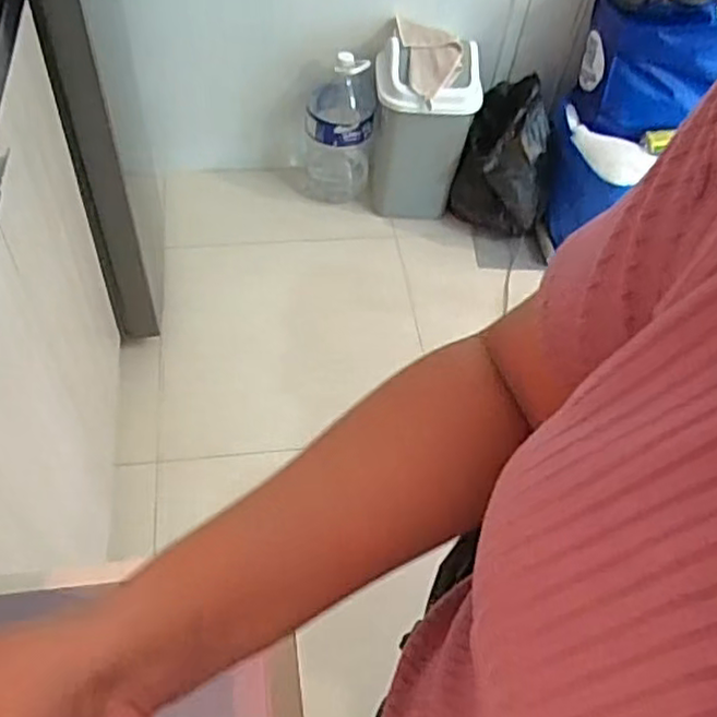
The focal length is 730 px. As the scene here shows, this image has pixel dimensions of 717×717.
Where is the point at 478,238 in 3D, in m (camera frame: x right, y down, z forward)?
(0.303, -0.309, 1.842)

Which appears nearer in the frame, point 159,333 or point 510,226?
point 159,333

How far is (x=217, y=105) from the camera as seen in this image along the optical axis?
174.4 cm

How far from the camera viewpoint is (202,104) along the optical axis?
1.729m

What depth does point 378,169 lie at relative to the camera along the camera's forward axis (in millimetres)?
1779

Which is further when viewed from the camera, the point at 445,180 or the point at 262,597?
the point at 445,180

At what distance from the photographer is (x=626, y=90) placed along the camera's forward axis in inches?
59.55

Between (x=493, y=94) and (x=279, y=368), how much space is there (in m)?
0.790

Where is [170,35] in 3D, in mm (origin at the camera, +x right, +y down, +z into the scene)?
(-412, -709, 1560)

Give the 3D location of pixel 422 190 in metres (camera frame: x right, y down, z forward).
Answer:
(0.154, -0.409, 1.746)

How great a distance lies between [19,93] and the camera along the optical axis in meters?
0.963

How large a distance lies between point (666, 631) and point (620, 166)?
1.575 m

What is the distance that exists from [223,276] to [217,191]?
22.3cm

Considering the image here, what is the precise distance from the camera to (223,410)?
1.504 meters

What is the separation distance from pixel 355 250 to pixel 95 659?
5.048 ft

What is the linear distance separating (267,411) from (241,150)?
0.750m

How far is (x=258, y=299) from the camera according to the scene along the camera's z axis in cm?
170.0

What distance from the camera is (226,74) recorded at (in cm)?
166.2

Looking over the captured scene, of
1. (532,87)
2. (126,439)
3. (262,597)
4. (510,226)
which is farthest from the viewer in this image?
(510,226)

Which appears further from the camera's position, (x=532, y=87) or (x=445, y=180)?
(x=445, y=180)

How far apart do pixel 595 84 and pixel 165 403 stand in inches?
44.77

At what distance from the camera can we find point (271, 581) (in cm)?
33.3

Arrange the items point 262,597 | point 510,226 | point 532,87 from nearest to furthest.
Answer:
point 262,597 → point 532,87 → point 510,226
